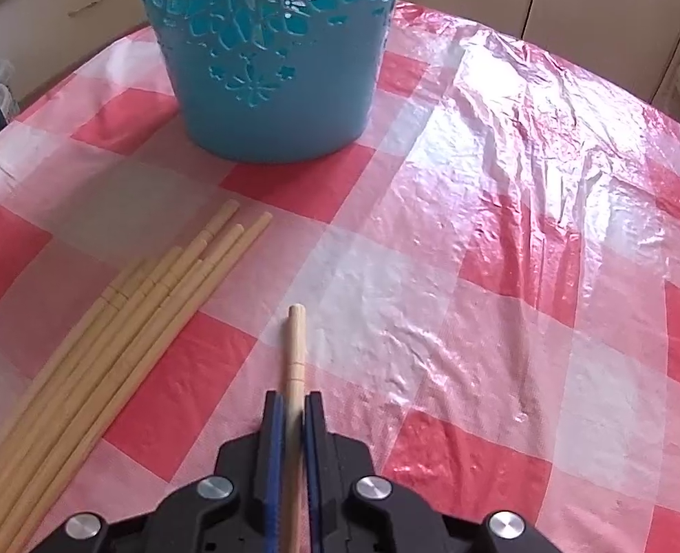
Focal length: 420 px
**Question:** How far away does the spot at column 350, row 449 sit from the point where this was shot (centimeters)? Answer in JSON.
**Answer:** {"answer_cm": 9.4}

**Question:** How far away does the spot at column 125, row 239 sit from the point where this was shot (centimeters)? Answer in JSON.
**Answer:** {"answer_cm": 15.9}

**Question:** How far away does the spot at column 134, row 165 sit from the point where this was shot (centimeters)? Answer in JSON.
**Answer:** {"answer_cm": 18.6}

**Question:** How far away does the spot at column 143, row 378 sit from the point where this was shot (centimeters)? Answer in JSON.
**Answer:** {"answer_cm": 12.6}

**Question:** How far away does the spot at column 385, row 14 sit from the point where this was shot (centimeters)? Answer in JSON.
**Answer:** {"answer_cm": 14.8}

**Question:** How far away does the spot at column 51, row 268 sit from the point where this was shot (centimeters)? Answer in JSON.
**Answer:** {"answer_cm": 14.9}

